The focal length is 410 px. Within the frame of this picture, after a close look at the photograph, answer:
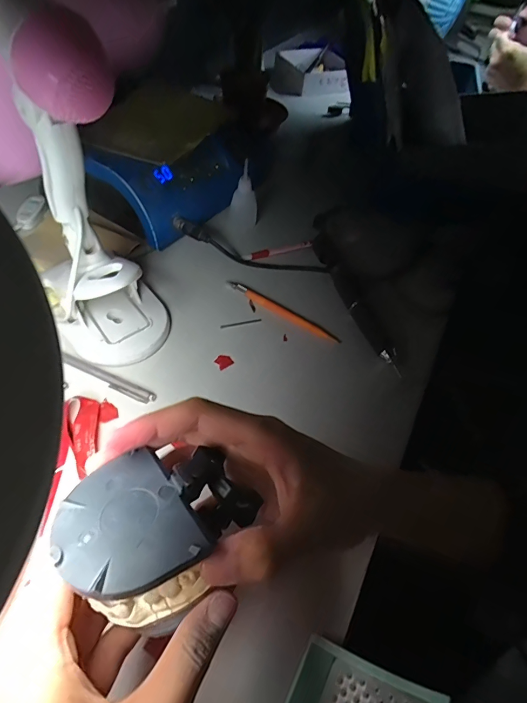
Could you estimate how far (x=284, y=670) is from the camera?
0.247m

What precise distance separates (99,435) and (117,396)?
0.040m

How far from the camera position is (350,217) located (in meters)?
0.543

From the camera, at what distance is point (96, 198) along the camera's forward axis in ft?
1.609

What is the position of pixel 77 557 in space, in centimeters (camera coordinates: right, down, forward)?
(-7.9, 8.7, 17.2)

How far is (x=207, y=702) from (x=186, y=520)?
135mm

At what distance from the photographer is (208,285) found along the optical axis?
448mm

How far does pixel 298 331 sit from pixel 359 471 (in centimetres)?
19.7

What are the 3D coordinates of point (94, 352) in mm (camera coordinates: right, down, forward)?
(-156, 1, 374)

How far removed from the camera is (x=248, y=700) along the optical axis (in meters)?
0.237

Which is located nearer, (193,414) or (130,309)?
(193,414)

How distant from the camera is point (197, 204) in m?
0.491

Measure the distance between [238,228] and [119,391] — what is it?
0.848ft

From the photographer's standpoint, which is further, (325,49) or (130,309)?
(325,49)

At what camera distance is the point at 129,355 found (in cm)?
37.5

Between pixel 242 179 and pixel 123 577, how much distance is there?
428 millimetres

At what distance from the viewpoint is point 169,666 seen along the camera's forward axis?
171mm

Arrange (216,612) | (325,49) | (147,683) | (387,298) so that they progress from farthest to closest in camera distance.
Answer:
(325,49)
(387,298)
(216,612)
(147,683)

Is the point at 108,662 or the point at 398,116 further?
the point at 398,116

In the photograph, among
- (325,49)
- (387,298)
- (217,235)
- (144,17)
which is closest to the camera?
(144,17)

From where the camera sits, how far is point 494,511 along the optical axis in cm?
28.8

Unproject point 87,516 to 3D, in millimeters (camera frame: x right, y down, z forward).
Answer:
(-81, 76, 188)

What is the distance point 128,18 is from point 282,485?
41.5cm
